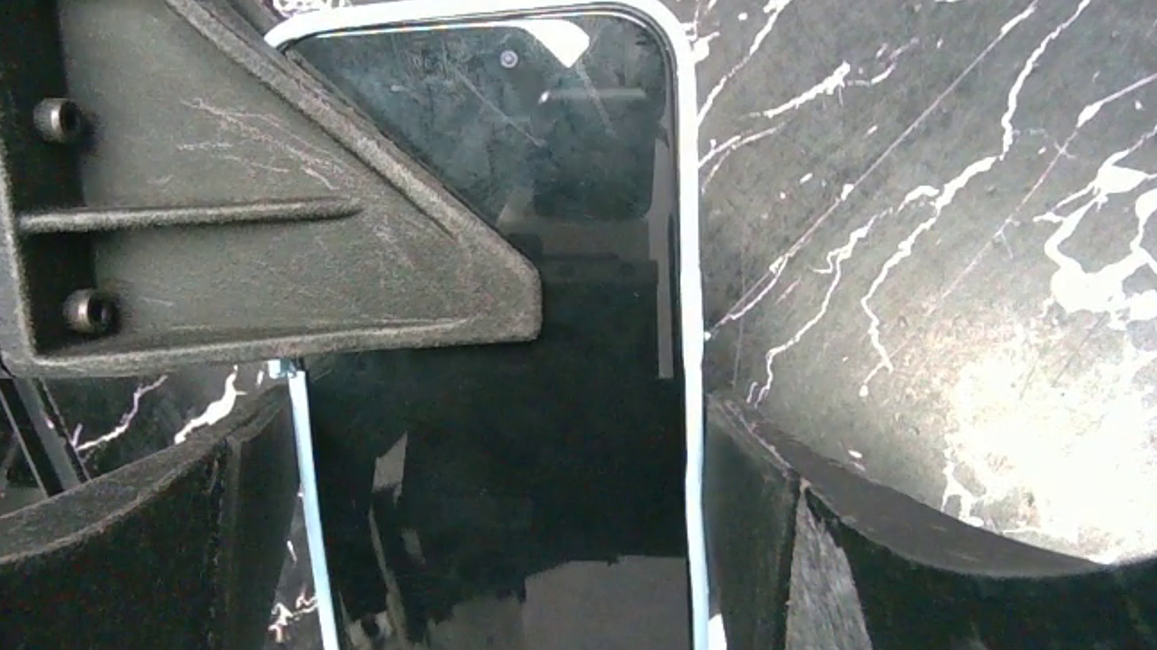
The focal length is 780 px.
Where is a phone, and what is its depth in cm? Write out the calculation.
Location: (500, 459)
Endpoints: (291, 383), (701, 356)
Size in the image = √((701 - 291)² + (383 - 356)²) = 411 px
Real size ≈ 7.3 cm
Distance = focal length · real size / size in the image = 780 · 7.3 / 411 = 13.9 cm
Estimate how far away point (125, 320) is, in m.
0.125
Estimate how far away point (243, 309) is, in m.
0.126
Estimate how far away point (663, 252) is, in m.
0.130
